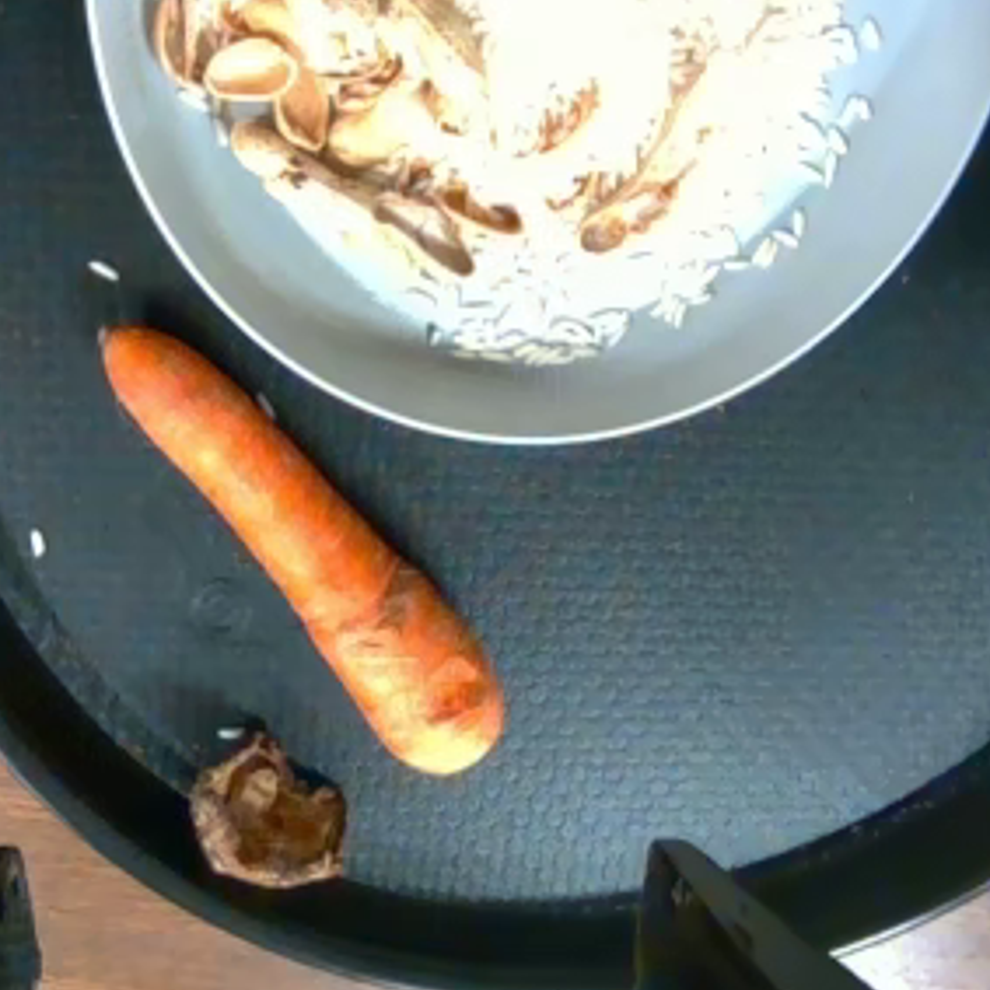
Looking at this photo, what's the depth of the morsel? Use inches. Return JSON.
Answer: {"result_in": 11.2}
Please work out how wide the morsel is. Use inches. Return JSON.
Answer: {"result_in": 1.6}
